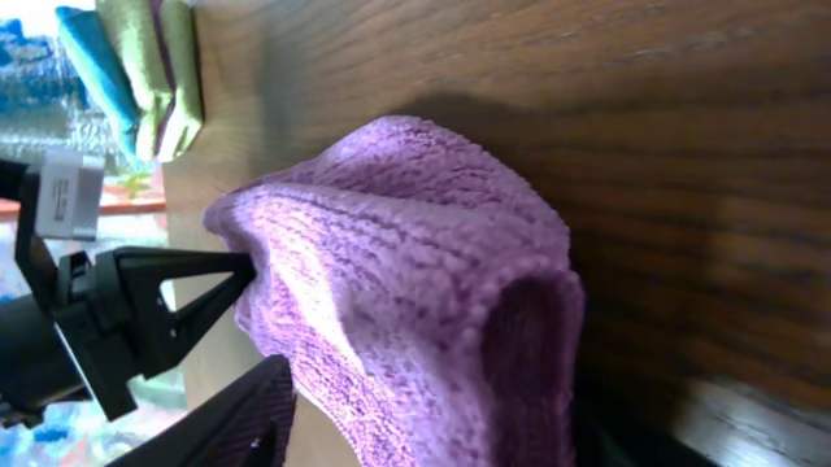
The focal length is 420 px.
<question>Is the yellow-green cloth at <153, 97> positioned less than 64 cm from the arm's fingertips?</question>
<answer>Yep.</answer>
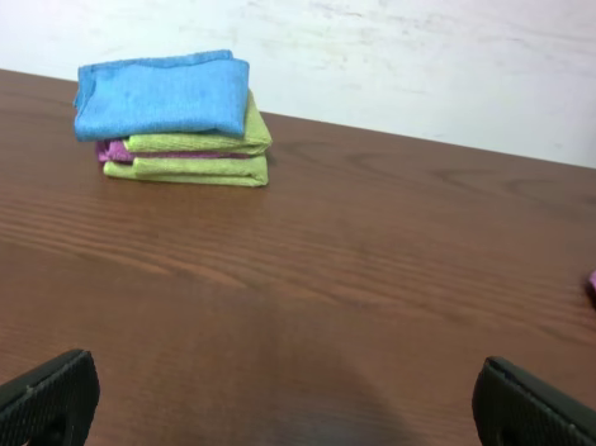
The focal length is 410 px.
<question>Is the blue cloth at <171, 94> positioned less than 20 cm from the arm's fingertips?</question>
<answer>Nope.</answer>
